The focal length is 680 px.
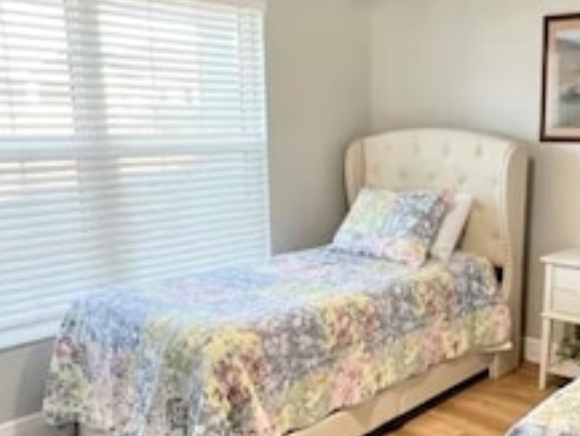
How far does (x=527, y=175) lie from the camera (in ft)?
11.6

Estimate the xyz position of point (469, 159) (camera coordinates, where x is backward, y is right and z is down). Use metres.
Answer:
(-3.57, 0.99, -0.31)

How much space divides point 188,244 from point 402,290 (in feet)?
3.97

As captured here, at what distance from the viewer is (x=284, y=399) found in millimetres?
2425

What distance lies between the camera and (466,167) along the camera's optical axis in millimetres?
3583

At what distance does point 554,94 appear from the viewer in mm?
3394

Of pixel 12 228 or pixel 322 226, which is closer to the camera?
pixel 12 228

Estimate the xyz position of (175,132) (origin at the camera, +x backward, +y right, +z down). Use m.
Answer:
(-3.50, -0.51, -0.40)

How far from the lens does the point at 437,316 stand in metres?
3.04

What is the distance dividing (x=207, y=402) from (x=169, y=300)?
0.59 m

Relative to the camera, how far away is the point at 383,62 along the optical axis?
13.8 feet

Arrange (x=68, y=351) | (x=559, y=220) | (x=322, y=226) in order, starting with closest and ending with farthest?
1. (x=68, y=351)
2. (x=559, y=220)
3. (x=322, y=226)

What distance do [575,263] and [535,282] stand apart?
59 centimetres

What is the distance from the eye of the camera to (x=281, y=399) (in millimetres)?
2417

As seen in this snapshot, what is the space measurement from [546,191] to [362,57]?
1436mm

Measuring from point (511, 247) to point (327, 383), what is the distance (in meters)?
1.42

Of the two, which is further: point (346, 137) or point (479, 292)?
point (346, 137)

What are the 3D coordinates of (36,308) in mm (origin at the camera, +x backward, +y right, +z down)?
(-3107, -1017, 395)

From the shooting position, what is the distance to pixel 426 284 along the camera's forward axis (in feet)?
9.92

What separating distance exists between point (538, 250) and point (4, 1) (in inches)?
107

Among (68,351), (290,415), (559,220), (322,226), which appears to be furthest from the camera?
(322,226)

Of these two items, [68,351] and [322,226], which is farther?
[322,226]

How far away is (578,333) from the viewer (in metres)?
3.41
